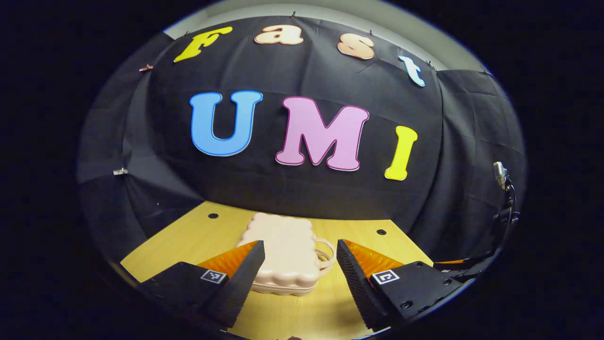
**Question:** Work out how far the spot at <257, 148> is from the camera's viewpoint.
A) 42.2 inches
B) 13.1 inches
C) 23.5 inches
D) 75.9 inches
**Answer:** C)

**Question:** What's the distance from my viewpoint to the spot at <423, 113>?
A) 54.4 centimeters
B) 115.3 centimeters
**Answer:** A)

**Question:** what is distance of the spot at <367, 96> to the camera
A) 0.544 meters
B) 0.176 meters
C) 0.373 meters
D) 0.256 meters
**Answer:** A)

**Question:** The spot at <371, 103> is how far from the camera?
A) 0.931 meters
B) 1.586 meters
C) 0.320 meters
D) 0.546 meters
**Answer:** D)

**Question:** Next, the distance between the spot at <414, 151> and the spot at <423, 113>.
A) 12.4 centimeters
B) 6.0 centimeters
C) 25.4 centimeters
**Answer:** C)

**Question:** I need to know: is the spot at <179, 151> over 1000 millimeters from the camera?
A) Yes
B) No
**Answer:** B)

